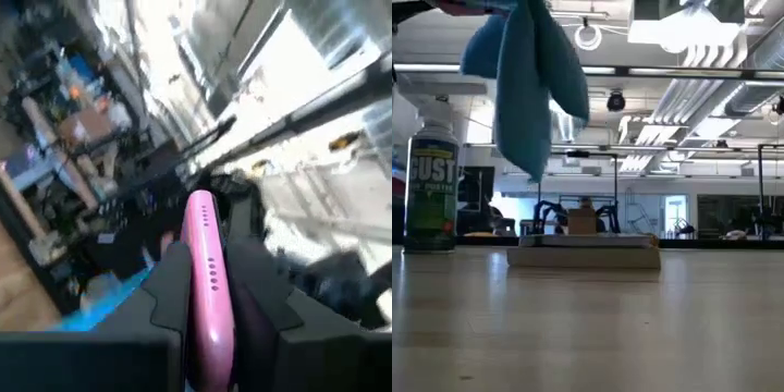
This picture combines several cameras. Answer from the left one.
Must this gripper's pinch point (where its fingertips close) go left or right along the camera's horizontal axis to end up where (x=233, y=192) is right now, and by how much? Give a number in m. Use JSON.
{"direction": "right", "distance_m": 0.054}

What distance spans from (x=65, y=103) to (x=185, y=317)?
165.11 inches

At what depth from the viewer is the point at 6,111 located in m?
3.804

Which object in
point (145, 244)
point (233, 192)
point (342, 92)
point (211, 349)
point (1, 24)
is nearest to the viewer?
point (211, 349)

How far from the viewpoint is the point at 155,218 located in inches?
24.80

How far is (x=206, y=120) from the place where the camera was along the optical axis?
491.5 centimetres

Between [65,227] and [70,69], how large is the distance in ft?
6.357

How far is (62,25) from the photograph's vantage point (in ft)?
14.869

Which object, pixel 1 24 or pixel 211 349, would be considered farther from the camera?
pixel 1 24

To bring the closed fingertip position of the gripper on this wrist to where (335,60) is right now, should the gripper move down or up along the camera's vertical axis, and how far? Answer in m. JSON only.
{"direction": "up", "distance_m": 0.985}

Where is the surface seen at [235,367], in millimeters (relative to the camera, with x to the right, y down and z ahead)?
(8, 37, 76)

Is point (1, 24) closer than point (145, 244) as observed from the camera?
No

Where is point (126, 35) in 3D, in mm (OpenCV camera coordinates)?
(-948, -2155, 4672)

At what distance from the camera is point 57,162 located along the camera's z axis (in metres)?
2.042

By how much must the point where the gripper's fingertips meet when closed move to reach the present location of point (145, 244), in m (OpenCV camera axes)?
(-0.095, 0.069, 0.532)

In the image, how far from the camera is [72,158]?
2.094 m

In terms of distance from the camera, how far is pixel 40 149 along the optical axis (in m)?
2.039

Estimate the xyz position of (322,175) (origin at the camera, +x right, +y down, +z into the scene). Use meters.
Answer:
(1.341, -0.214, 3.865)

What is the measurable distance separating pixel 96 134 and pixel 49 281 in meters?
1.760

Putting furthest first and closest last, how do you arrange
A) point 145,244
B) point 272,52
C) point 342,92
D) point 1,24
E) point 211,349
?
point 1,24 > point 272,52 > point 342,92 > point 145,244 > point 211,349

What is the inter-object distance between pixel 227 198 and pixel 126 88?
4562 millimetres

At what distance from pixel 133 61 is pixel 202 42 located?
94.8 centimetres

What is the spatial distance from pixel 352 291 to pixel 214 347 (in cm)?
22.7

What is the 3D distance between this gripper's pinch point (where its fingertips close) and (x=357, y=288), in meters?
0.203

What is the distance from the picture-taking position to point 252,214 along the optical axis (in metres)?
0.491

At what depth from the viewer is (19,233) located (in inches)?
25.89
